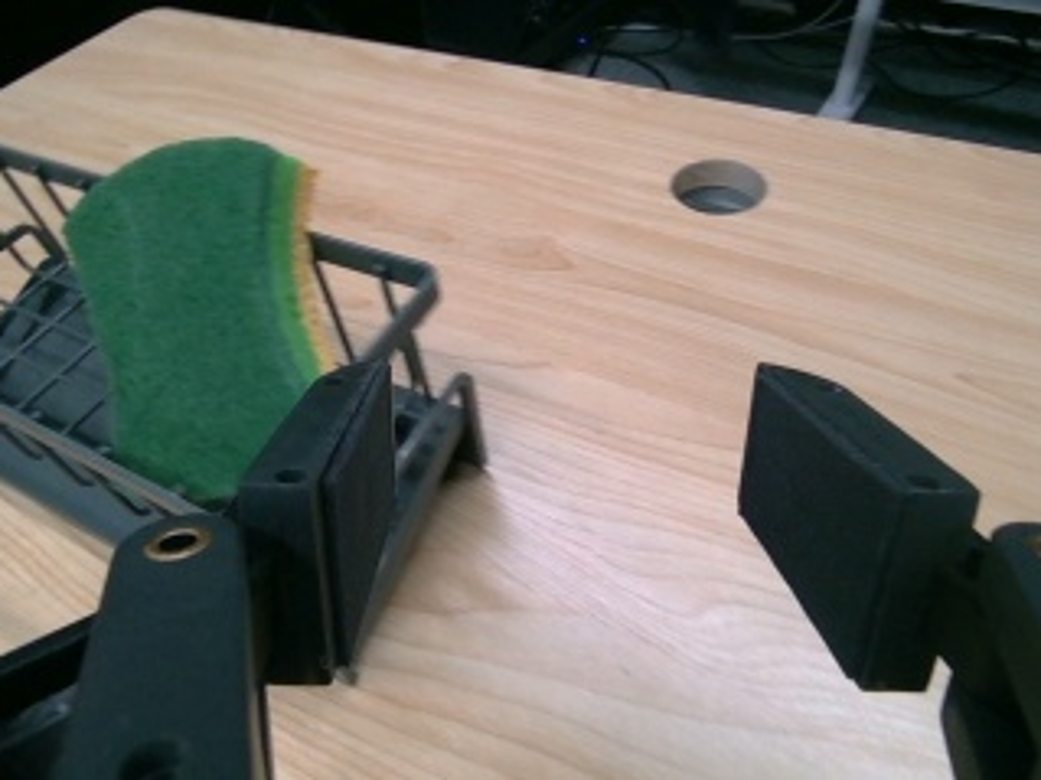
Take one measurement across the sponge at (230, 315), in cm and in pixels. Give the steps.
True span ≈ 6.4 cm
Endpoints: (100, 344), (313, 297)
Span in the image = √((313 − 100)² + (344 − 297)²) = 218 px
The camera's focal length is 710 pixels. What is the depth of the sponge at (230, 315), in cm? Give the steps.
Depth = focal length × true span / span in the image = 710 × 6.4 / 218 = 20.8 cm
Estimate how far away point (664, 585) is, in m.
0.24
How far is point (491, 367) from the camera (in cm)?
31.3
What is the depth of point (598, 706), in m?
0.22
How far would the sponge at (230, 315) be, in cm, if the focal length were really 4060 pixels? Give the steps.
Depth = focal length × true span / span in the image = 4060 × 6.4 / 218 = 119.2 cm
